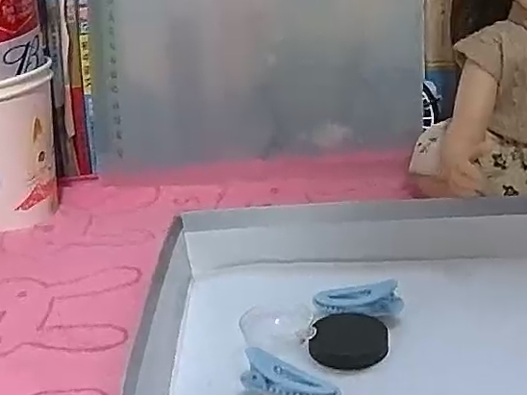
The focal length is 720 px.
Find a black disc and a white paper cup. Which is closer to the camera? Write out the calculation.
Black disc: at (346, 342), depth ~ 29.2 cm
White paper cup: at (4, 125), depth ~ 38.1 cm
Depths: 29.2 < 38.1
Closer: black disc
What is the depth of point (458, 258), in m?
0.366
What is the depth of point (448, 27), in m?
0.463
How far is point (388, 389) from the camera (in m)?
0.279
